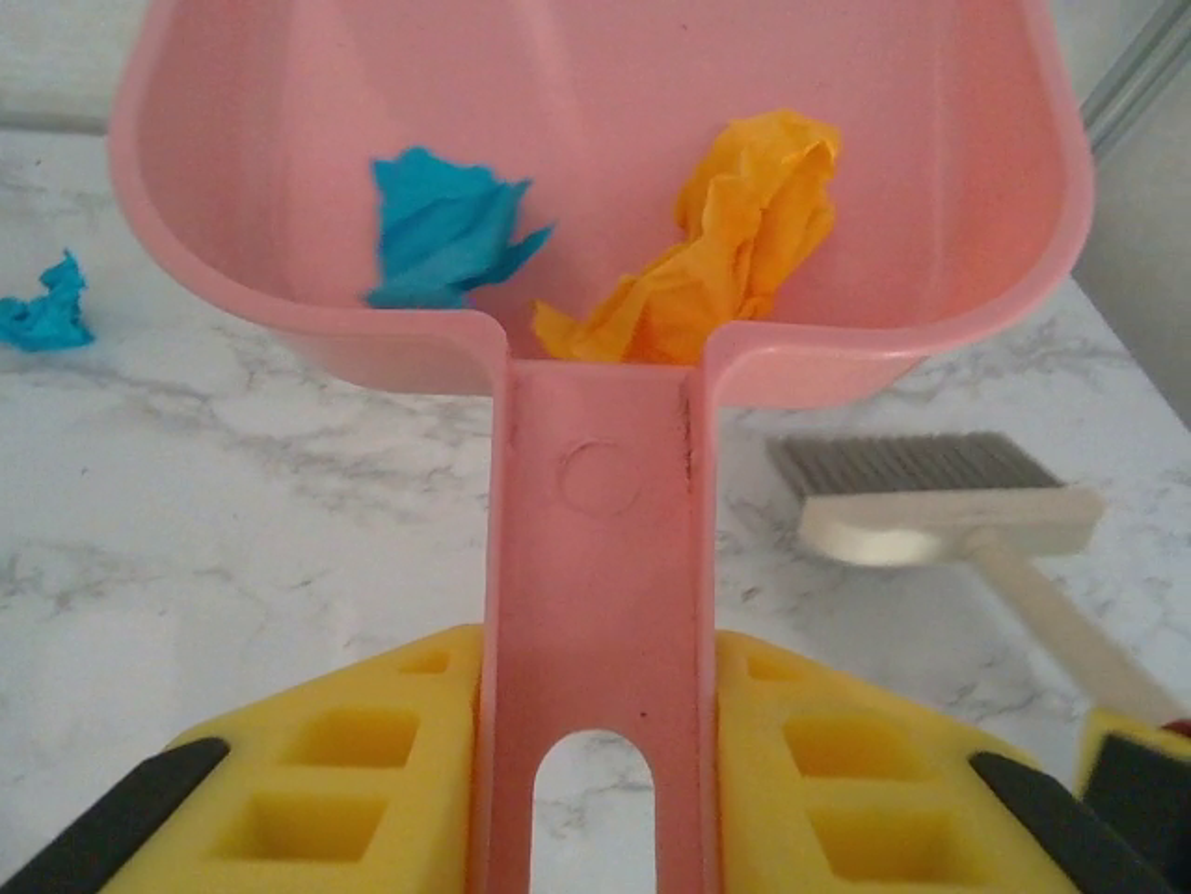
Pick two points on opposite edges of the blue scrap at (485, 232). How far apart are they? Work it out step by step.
Physical size ≈ 3.0 cm
Edge pixels: (380, 226), (548, 236)
Size in pixels = √((548 - 380)² + (236 - 226)²) = 168 px
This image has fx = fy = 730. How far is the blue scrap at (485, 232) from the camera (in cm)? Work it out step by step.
Depth = focal length × physical size / size in pixels = 730 × 3.0 / 168 = 13.0 cm
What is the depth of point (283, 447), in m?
0.405
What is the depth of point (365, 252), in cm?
12.9
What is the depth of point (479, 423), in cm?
44.0
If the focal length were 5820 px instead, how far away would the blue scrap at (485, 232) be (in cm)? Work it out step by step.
Depth = focal length × physical size / size in pixels = 5820 × 3.0 / 168 = 103.9 cm
